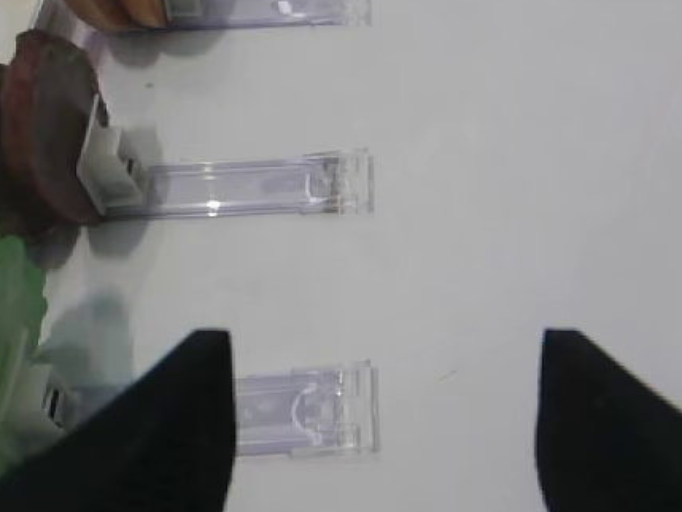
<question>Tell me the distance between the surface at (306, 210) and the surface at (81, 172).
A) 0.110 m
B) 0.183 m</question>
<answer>A</answer>
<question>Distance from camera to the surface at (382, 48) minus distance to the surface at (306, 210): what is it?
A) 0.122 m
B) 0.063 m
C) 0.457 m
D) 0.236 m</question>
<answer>B</answer>
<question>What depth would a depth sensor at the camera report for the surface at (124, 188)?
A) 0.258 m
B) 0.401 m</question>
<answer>B</answer>
